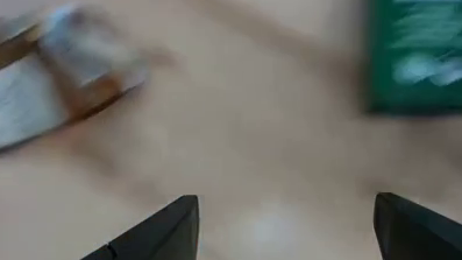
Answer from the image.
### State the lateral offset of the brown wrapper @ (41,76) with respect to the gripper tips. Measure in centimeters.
12.1 left

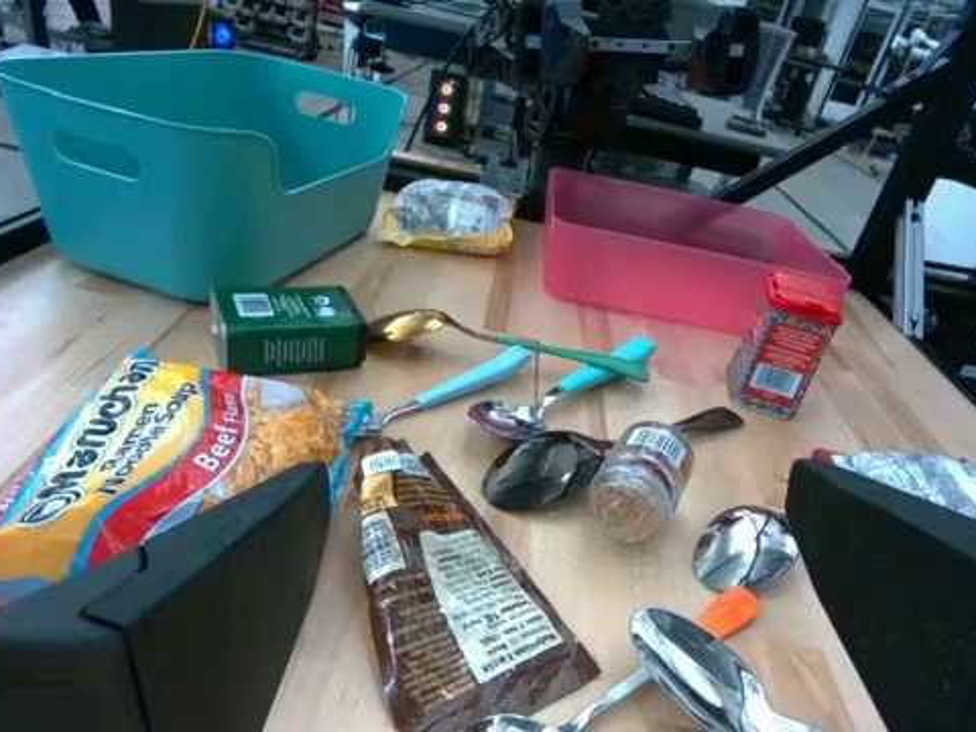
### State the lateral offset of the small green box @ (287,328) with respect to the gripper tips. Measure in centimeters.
13.2 left

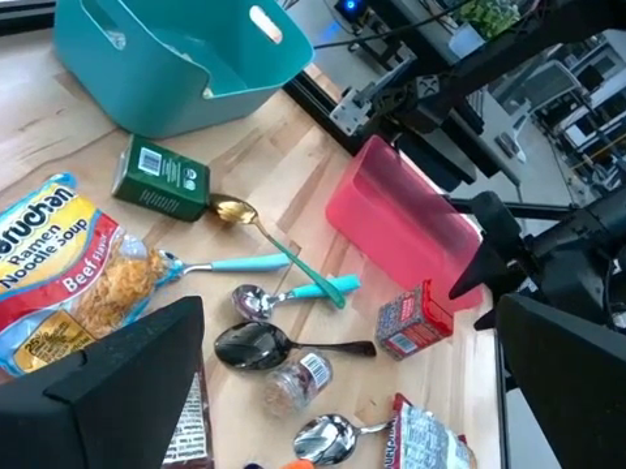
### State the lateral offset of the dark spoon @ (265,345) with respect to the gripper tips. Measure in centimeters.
5.5 left

